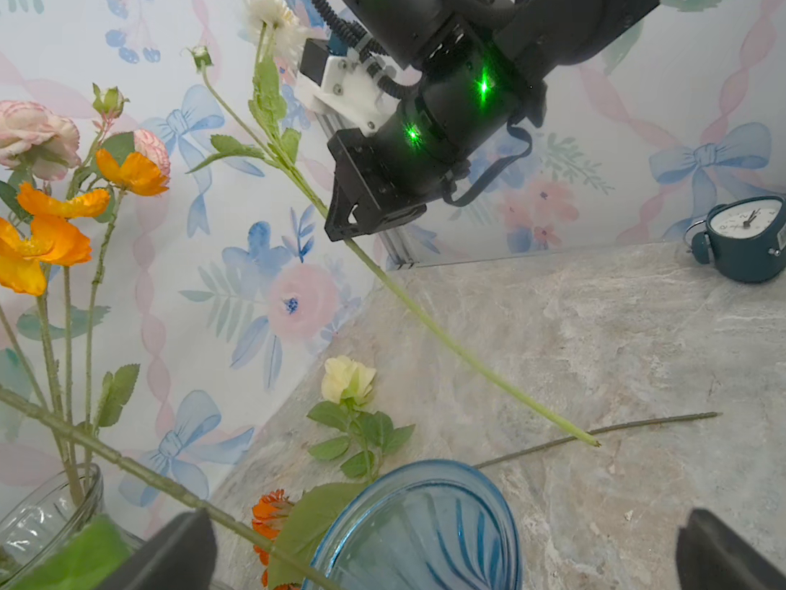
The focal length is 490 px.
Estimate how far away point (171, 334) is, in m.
0.64
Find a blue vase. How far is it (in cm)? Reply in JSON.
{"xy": [419, 549], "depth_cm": 23.5}
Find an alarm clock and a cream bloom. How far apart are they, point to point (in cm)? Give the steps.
Alarm clock: pixel (745, 236), depth: about 51.7 cm
Cream bloom: pixel (347, 384), depth: about 64.3 cm
Offset in the image plane: about 48.5 cm
Depth offset = 64.3 - 51.7 = 12.6 cm
Straight-line distance = sqrt(offset in the image plane^2 + depth offset^2) = sqrt(48.5^2 + 12.6^2) = 50.1 cm
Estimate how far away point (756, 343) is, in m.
0.47
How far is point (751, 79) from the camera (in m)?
0.56
